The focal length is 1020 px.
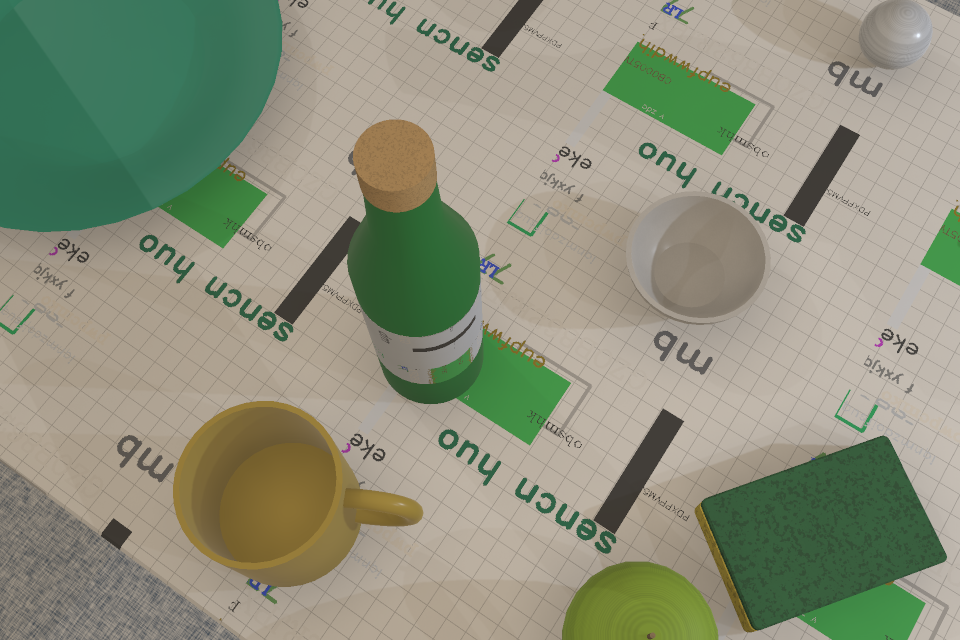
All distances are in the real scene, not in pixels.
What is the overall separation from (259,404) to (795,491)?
279 mm

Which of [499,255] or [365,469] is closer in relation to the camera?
[365,469]

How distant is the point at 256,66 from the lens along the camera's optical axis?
0.641 meters

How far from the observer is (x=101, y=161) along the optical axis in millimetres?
635

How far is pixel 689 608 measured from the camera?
0.479 meters

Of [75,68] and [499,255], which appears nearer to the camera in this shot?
[499,255]

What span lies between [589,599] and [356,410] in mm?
174

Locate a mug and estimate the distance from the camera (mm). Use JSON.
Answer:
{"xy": [276, 495], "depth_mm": 560}

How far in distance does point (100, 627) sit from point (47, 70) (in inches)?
33.12

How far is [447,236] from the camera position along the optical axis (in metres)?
0.428

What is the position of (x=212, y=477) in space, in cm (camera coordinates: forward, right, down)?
(53.7, -14.0, 8.3)

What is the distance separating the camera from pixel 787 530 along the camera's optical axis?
0.528 meters

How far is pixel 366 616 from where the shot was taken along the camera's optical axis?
1.776ft

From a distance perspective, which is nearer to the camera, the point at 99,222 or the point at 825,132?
the point at 99,222

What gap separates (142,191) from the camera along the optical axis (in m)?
0.612

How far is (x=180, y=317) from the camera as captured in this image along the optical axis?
1.975ft

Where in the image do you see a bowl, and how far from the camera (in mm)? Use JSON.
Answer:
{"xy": [698, 257], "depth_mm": 605}

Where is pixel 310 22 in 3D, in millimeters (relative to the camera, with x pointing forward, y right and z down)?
(673, -111, -196)

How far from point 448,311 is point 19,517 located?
107.4 cm
